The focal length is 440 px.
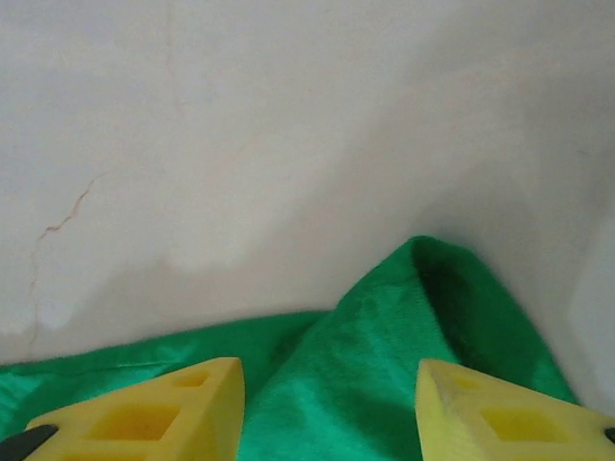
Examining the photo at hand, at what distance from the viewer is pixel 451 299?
0.121m

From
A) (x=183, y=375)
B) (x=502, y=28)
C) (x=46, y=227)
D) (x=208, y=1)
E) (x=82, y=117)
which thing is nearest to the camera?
(x=183, y=375)

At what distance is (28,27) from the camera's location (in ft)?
0.663

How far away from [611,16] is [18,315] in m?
0.298

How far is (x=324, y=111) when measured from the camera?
0.136 m

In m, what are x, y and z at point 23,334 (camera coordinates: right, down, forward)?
(-0.162, 0.059, 0.258)

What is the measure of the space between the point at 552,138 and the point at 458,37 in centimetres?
3.5

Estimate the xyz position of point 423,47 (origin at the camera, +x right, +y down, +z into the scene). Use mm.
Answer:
(32, -50, 118)

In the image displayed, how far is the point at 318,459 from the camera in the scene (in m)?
0.146

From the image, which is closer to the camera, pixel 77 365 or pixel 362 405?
pixel 362 405

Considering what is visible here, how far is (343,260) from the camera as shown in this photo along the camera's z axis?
14.3 centimetres

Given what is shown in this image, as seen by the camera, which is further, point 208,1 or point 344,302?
point 208,1

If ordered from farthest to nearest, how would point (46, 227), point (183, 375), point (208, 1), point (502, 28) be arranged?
point (46, 227), point (208, 1), point (502, 28), point (183, 375)

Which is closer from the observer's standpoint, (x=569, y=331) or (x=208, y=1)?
(x=569, y=331)

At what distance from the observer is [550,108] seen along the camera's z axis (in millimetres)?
106

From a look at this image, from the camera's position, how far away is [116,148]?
188 millimetres

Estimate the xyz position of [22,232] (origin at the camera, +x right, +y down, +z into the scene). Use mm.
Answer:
(-151, 1, 238)

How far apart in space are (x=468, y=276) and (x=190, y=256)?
0.355 ft

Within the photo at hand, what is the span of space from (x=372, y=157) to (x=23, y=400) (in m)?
0.258

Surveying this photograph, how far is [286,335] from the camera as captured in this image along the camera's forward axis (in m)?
0.155

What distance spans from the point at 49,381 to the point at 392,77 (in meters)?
0.237

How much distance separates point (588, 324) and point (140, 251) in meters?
0.166

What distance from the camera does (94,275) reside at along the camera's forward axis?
21.3 cm
